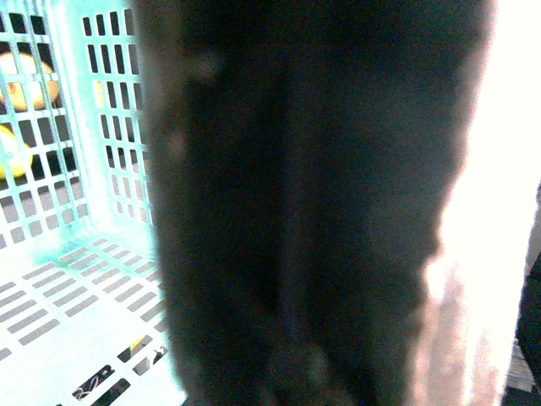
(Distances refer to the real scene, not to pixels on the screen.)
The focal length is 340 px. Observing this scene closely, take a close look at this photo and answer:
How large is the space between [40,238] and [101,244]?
51 millimetres

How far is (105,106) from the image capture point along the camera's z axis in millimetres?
309

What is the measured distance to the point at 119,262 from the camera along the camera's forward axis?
0.300 meters

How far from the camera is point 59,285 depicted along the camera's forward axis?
0.907 feet

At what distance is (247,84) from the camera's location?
7.9 cm

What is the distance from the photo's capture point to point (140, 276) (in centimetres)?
28.1

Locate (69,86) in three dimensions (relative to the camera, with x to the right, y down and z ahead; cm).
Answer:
(-17.3, -10.5, 28.9)

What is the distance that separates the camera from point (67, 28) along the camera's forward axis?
0.914 ft

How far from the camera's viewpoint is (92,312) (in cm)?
24.8

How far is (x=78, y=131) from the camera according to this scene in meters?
0.306

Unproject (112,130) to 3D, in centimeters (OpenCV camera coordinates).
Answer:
(-14.9, -7.3, 31.5)

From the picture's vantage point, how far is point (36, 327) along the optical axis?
0.235 meters

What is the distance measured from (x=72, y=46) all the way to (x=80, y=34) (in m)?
0.012

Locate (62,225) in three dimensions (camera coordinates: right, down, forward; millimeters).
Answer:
(-197, 16, 317)

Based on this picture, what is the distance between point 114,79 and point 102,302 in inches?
7.18
